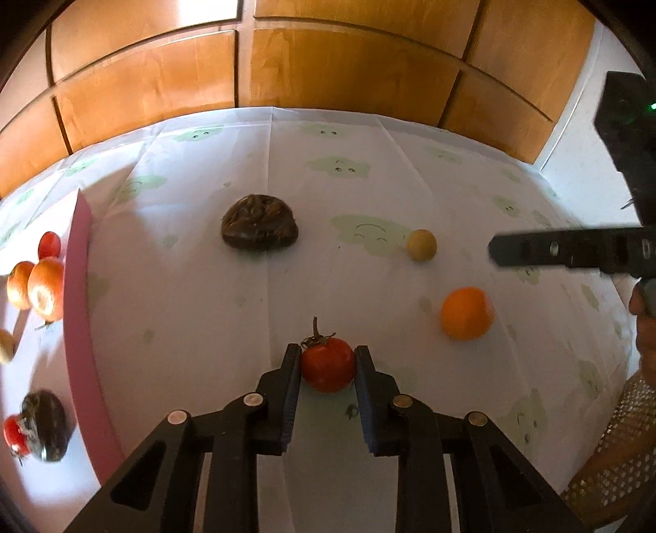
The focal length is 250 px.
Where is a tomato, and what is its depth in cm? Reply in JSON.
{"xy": [328, 364], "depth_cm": 10.4}
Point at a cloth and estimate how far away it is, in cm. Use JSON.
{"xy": [369, 185], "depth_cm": 22.6}
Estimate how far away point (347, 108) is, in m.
0.355
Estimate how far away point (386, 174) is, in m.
0.245
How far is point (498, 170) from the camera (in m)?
0.345
